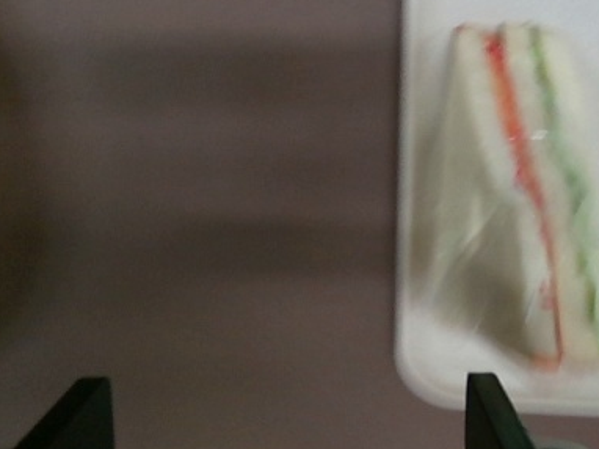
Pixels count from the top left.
Input: How far off is the point at 352,272 from whoever took this picture?
Output: 12.8 inches
Input: What's the spatial distance between the point at 257,91 and the point at 352,272?
Output: 4.2 inches
Input: How far is the point at 13,256 from me, looking through this camera?
Output: 14.2 inches
Input: I'd like the distance from the camera to the point at 108,286.
Output: 14.0 inches
Input: In this image, which is closer: the point at 257,91 or the point at 364,375?
Output: The point at 257,91
